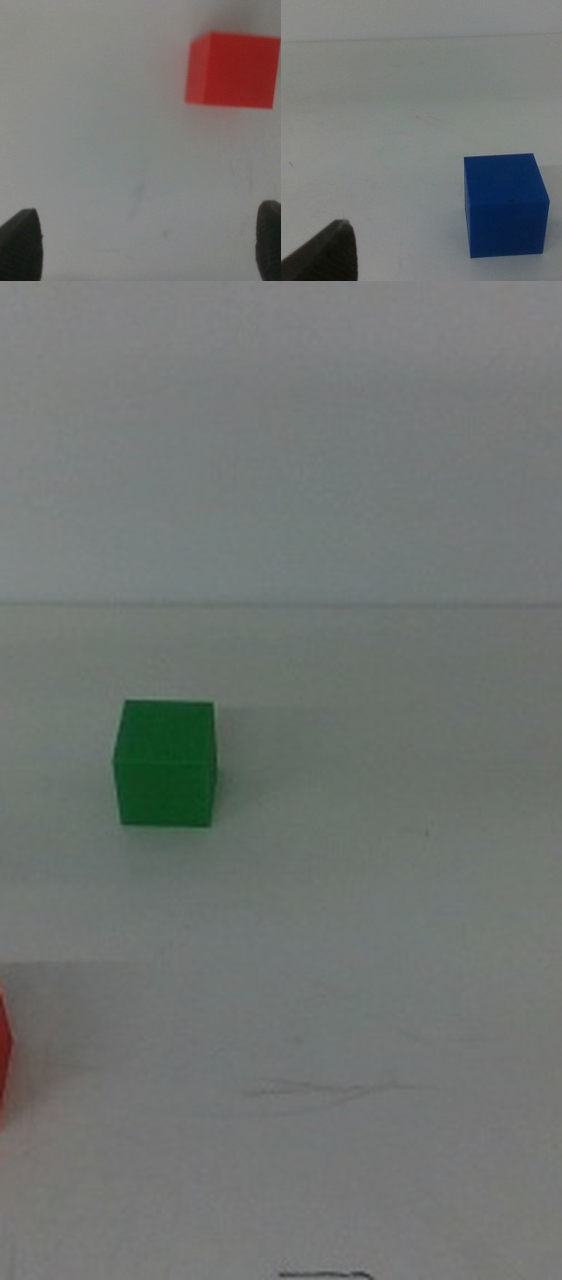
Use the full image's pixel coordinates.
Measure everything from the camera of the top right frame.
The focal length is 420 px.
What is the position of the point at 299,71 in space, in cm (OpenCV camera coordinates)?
(-15.5, -8.8, 54.7)

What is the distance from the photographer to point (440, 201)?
1.097 feet

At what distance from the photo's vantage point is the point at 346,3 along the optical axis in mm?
610

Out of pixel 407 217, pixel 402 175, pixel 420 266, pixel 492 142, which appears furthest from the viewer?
pixel 492 142

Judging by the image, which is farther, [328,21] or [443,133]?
[328,21]

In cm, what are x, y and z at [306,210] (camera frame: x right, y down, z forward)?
(-8.9, 5.4, 33.7)

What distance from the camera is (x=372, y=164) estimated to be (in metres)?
0.379

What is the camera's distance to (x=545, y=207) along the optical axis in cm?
25.8

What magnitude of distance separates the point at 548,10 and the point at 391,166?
1.242 ft

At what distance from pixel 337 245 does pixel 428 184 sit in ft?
0.825

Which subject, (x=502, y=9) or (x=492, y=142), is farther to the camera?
(x=502, y=9)

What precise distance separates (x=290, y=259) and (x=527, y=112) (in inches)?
14.85

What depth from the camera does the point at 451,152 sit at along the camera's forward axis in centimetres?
38.8

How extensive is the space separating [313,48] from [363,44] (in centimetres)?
6.9

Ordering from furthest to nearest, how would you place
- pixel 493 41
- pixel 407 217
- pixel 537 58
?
pixel 493 41 > pixel 537 58 > pixel 407 217

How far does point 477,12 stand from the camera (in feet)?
1.994

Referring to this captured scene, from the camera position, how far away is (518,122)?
0.423 metres

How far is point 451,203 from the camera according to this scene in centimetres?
33.2

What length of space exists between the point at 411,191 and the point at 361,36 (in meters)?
0.357

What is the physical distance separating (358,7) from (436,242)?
0.421 m

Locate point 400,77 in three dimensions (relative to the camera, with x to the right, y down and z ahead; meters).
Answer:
(-0.026, -0.079, 0.522)

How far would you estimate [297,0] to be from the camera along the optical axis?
0.613 meters

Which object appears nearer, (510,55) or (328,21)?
(510,55)
